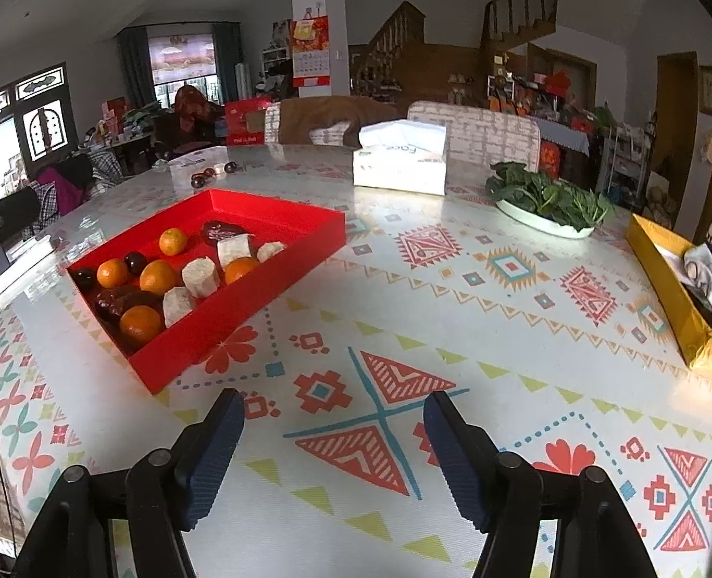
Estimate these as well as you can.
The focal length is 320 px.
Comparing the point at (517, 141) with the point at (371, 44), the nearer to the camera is the point at (517, 141).
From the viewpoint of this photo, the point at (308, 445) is fifteen centimetres away.
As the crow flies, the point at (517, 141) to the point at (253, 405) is ninety-five centimetres.
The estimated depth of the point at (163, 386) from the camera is eighteen centimetres.
